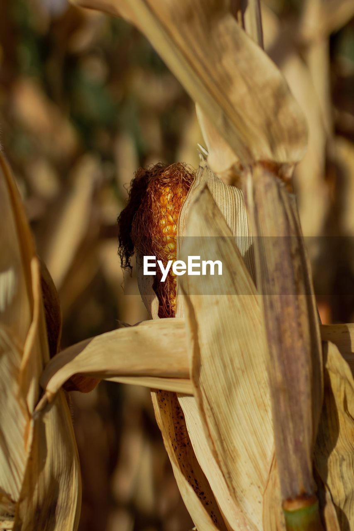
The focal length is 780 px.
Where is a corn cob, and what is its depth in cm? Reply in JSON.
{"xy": [155, 223], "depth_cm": 46.6}
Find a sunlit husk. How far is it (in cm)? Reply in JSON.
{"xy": [228, 357], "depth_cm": 36.6}
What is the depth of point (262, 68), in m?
0.334
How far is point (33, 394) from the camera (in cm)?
36.3
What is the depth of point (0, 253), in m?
0.359
